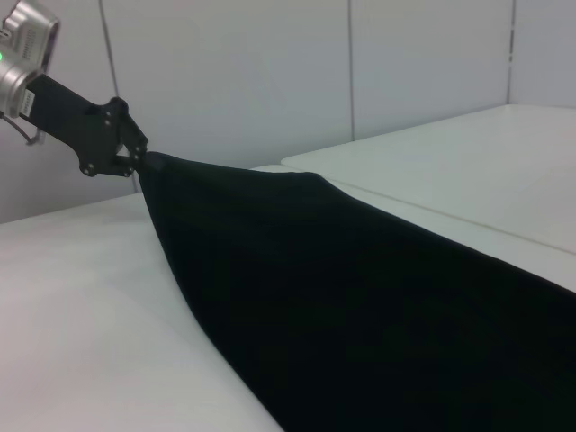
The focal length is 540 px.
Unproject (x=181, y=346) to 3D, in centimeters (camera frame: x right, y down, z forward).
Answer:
(-7.8, 9.0, 38.2)

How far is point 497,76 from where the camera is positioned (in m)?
1.124

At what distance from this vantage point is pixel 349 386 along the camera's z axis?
0.318 meters

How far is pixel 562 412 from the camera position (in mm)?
285

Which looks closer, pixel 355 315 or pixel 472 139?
pixel 355 315

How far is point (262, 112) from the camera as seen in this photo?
0.888 meters

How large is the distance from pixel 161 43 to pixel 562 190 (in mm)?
559

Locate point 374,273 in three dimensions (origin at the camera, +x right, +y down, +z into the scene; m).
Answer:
(0.067, 0.047, 0.451)

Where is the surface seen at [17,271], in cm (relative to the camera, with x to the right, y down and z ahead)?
(-26.9, 5.3, 53.6)

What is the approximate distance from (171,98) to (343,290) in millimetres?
498

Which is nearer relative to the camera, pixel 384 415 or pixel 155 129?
pixel 384 415

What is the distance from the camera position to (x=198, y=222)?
0.565 m

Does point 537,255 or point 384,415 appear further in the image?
point 537,255

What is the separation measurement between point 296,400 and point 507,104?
1022 mm

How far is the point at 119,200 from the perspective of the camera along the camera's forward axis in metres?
0.741

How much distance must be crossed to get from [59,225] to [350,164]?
407 millimetres

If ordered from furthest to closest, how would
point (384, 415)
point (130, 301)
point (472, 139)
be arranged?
point (472, 139) > point (130, 301) > point (384, 415)

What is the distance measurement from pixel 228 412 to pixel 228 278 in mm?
162

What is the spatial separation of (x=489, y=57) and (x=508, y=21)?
8.1 centimetres

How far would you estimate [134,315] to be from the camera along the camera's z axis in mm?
430

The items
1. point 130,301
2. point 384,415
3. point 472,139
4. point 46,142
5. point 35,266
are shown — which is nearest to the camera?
point 384,415

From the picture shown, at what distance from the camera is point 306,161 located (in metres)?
0.857

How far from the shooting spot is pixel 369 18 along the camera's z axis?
93.7 cm
